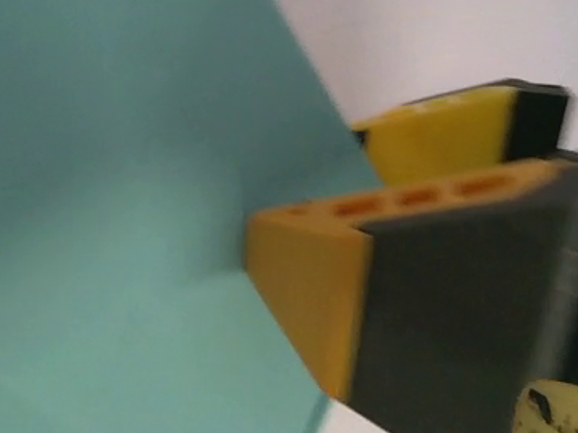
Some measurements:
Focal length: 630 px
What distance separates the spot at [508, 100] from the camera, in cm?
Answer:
Roughly 20.8 centimeters
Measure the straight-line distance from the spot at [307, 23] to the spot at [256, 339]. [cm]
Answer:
Roughly 11.7 centimeters
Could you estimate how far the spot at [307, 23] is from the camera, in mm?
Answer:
Roughly 228 millimeters
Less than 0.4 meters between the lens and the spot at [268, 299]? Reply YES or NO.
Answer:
YES
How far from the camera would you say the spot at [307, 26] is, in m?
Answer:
Roughly 0.228 meters
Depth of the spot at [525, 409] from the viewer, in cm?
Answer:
Roughly 9.5 centimeters
